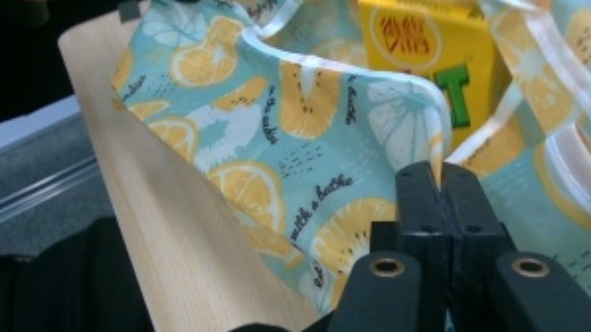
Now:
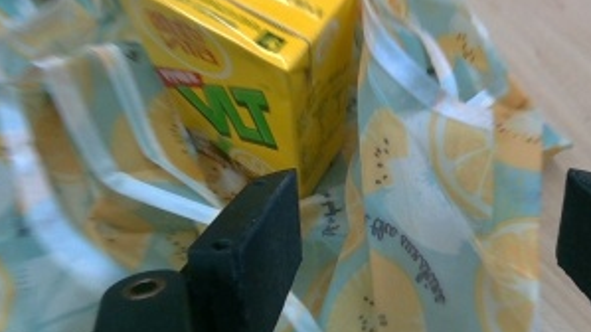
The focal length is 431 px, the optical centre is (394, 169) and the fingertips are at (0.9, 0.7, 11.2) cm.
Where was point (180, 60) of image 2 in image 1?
[396, 61]
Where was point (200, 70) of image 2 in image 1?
[411, 64]
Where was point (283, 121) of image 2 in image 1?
[481, 89]
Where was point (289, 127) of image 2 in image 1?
[485, 93]
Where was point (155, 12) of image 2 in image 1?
[388, 20]
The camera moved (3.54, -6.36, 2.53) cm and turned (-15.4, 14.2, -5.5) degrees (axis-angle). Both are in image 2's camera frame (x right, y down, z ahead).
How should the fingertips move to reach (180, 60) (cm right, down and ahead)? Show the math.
Match in image 1: (396, 61)
Lens distortion: small
Corrected for the turn = (396, 61) rotated by (15.4, -14.2, 5.5) degrees = (299, -85)
Disparity in y = -85 - 60 = -145 px
Pixels from centre = -85 - 169 = -254 px
Depth = (focal length · move down - pixels from centre · move ahead) / disparity = (431 · (-6.36) - (-254) · 2.53) / (-145) = (-2741.16 - (-642.62)) / (-145) = -2098.54 / (-145) = 14.5 cm
Right of the camera = (x - centre x) · depth / focal length = (180 - 394) · 14.5 / 431 = -7.2 cm
Down from the camera = (y - centre y) · depth / focal length = (60 - 169) · 14.5 / 431 = -3.7 cm
Offset = (right, down, depth) - fingertips = (-7.2, -3.7, 14.5) - (0.9, 0.7, 11.2) = (-8.1, -4.4, 3.3) cm
Is that point where the fingertips would close? no
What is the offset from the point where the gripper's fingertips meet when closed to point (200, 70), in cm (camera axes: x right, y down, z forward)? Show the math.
Match in image 1: (411, 64)
Lens distortion: small
Corrected for the turn = (411, 64) rotated by (15.4, -14.2, 5.5) degrees = (316, -78)
Disparity in y = -78 - 70 = -148 px
Pixels from centre = -78 - 169 = -247 px
Depth = (focal length · move down - pixels from centre · move ahead) / disparity = (431 · (-6.36) - (-247) · 2.53) / (-148) = (-2741.16 - (-624.91)) / (-148) = -2116.25 / (-148) = 14.3 cm
Right of the camera = (x - centre x) · depth / focal length = (200 - 394) · 14.3 / 431 = -6.4 cm
Down from the camera = (y - centre y) · depth / focal length = (70 - 169) · 14.3 / 431 = -3.3 cm
Offset = (right, down, depth) - fingertips = (-6.4, -3.3, 14.3) - (0.9, 0.7, 11.2) = (-7.3, -4.0, 3.1) cm
Is that point where the fingertips would close? no
